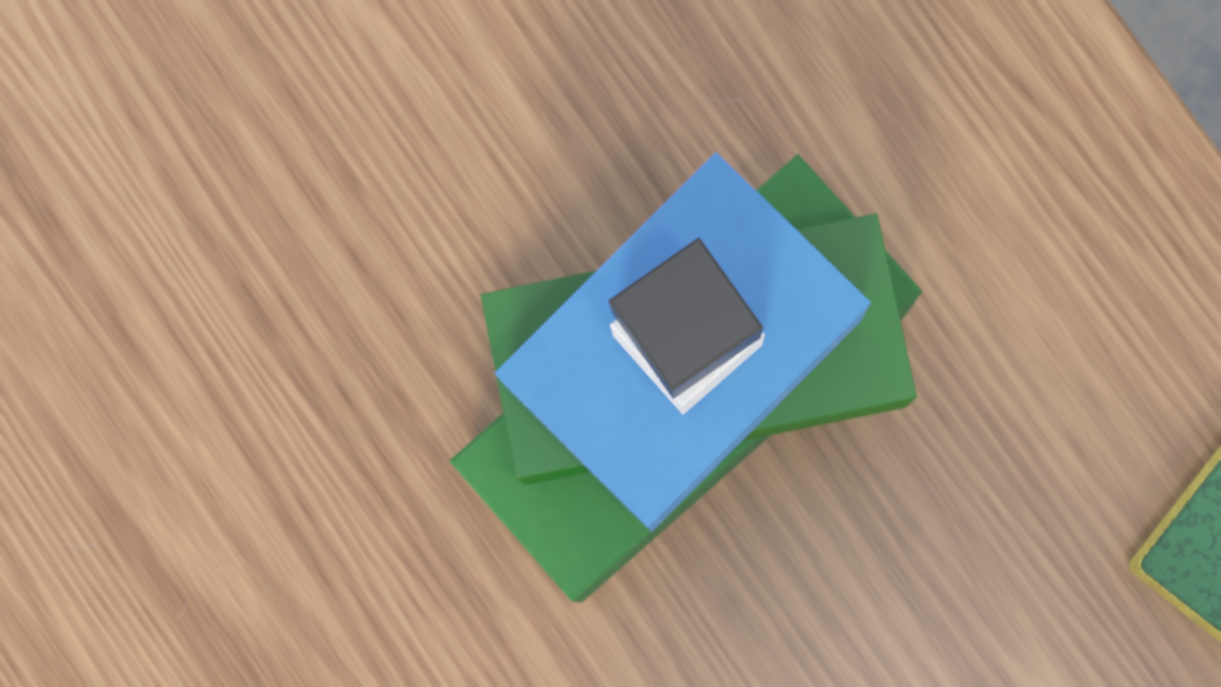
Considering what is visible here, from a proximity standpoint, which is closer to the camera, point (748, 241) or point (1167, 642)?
point (748, 241)

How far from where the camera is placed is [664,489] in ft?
2.429

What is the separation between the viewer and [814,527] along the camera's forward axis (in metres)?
0.902

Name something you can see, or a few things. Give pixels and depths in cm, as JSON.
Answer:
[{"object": "block", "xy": [626, 399], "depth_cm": 74.3}]

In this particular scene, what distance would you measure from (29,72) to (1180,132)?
40.5 centimetres

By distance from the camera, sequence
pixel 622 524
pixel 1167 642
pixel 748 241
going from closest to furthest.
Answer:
pixel 748 241, pixel 622 524, pixel 1167 642

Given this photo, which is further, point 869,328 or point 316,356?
point 316,356

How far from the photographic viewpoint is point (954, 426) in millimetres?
904

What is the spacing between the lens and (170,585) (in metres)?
0.908

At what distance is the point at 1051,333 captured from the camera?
0.906m

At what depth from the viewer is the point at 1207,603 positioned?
0.866 m

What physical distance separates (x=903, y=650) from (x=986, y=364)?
0.103 metres

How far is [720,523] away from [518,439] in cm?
13.4

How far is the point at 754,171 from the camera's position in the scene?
91.6cm

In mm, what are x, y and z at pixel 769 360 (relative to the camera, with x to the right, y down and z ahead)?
(45, 5, 743)

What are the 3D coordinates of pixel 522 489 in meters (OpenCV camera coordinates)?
(-0.028, 0.046, 0.831)

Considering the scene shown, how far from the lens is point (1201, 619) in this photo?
875mm

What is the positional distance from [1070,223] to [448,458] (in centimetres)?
23.1
